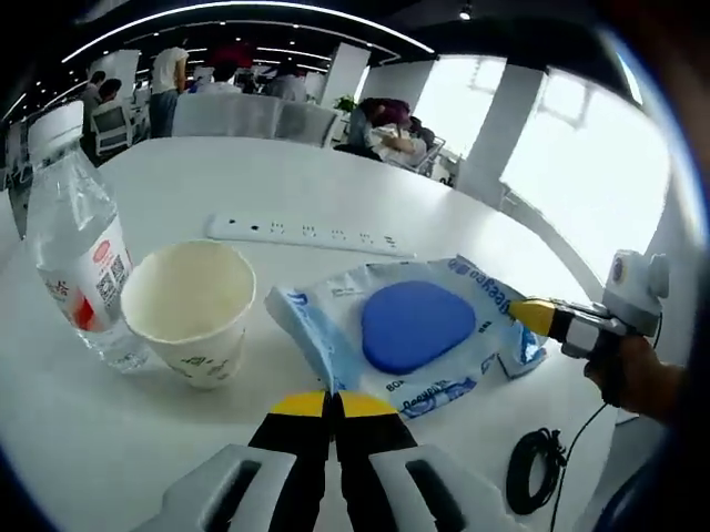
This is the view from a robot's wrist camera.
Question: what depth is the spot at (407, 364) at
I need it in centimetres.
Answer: It's 13.9 centimetres away.

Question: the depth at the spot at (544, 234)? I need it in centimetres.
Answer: I'd say 156.5 centimetres.

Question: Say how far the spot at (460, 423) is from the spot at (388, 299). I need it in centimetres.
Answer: I'd say 13.0 centimetres.

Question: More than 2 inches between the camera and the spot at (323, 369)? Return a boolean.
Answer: True

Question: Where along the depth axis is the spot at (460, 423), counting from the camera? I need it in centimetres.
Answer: Its depth is about 15.8 centimetres.

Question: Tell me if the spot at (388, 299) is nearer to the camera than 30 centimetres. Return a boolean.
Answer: True

